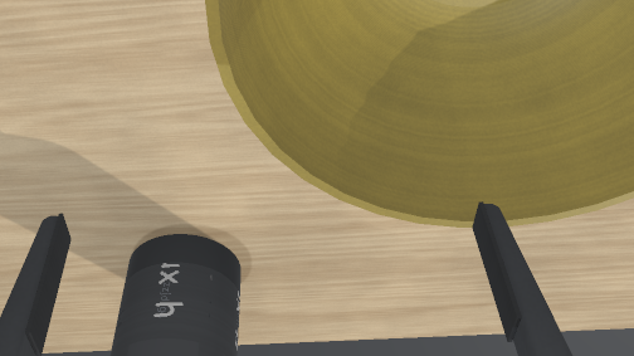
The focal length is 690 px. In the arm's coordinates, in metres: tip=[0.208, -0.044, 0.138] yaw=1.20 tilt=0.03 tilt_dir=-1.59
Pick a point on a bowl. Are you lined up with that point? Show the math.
Bowl: at (458, 10)
Spot straight below the gripper: (273, 45)
Error right in the picture ~ 0.058 m
Error up in the picture ~ -0.008 m (measured parallel to the ground, though from here the point appears above the landing spot)
Picture right, in the arm's axes = (cos(yaw), sin(yaw)) = (cos(1.20), sin(1.20)) = (0.362, 0.932)
Picture up, in the arm's axes = (-sin(yaw), cos(yaw)) = (-0.932, 0.362)
Move = error right * picture right + error up * picture up = 0.058 * (0.362, 0.932) + (-0.008) * (-0.932, 0.362) = (0.028, 0.051) m
New position = tip + move = (0.208, -0.044) + (0.028, 0.051) = (0.236, 0.007) m
Length of the move = sqrt(0.028**2 + 0.051**2) = 0.058 m
Lined up (within 0.02 m)? 0.058 >= 0.02, so no
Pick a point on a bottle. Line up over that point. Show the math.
Bottle: at (175, 335)
Spot straight below the gripper: (273, 45)
Error right in the picture ~ -0.039 m
Error up in the picture ~ -0.123 m
Picture right, in the arm's axes = (cos(yaw), sin(yaw)) = (cos(1.20), sin(1.20)) = (0.362, 0.932)
Picture up, in the arm's axes = (-sin(yaw), cos(yaw)) = (-0.932, 0.362)
Move = error right * picture right + error up * picture up = -0.039 * (0.362, 0.932) + (-0.123) * (-0.932, 0.362) = (0.101, -0.081) m
New position = tip + move = (0.208, -0.044) + (0.101, -0.081) = (0.309, -0.125) m
Length of the move = sqrt(0.101**2 + (-0.081)**2) = 0.129 m
Lined up before the move (within 0.02 m)? 0.129 >= 0.02, so no
